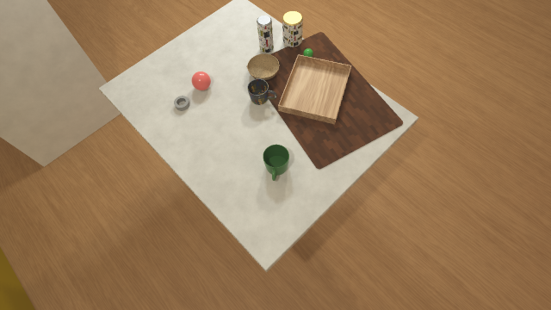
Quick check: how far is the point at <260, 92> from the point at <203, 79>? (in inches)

7.9

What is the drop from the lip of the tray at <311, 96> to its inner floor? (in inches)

1.1

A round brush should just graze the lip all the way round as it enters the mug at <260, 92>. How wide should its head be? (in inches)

2.6

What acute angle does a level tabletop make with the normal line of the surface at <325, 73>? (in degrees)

90

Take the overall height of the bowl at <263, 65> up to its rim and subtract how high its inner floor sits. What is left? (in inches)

1.5

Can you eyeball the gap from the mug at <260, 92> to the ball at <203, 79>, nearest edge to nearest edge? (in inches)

5.7

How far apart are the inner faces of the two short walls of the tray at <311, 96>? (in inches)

9.2

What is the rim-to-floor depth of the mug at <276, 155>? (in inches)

2.5

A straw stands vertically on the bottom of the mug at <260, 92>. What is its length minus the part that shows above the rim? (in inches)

2.1

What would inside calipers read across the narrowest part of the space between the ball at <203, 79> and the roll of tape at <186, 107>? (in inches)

1.7

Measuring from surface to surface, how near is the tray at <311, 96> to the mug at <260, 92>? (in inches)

0.6

